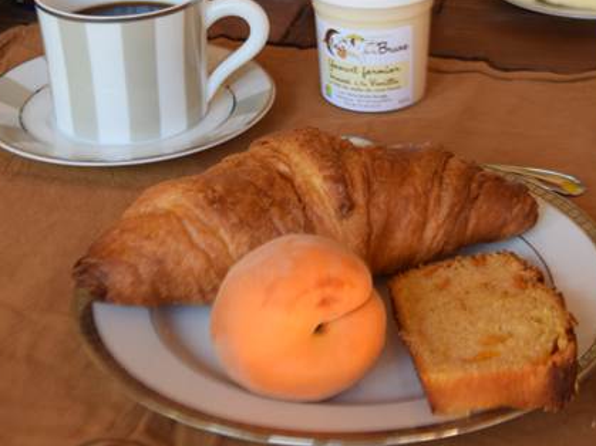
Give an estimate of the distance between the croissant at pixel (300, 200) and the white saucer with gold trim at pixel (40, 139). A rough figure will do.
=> 17 centimeters
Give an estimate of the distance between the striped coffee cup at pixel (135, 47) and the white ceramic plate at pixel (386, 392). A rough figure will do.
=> 23 centimeters
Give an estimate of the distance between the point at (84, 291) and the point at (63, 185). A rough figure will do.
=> 13 centimeters
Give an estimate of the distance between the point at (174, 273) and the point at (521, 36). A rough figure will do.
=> 33 centimeters
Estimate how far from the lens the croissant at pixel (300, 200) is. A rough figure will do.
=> 72 centimeters
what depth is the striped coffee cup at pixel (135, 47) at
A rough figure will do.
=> 82 centimeters
